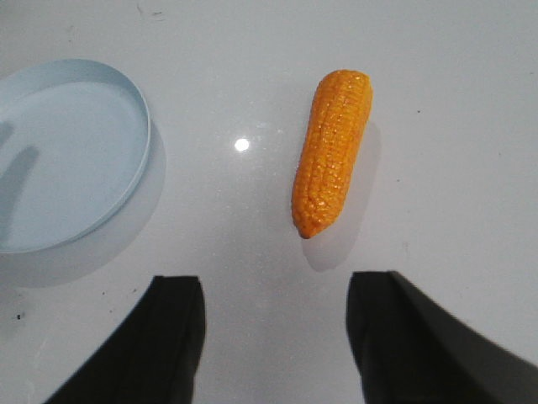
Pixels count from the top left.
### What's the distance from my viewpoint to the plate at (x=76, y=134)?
37.5 cm or so.

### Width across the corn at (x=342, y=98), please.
It measures about 3.8 cm.

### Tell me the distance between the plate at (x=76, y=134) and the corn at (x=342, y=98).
~23.8 cm

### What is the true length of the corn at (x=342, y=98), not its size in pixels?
13.0 cm end to end.

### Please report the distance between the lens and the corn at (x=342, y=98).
Its depth is about 30.3 cm.

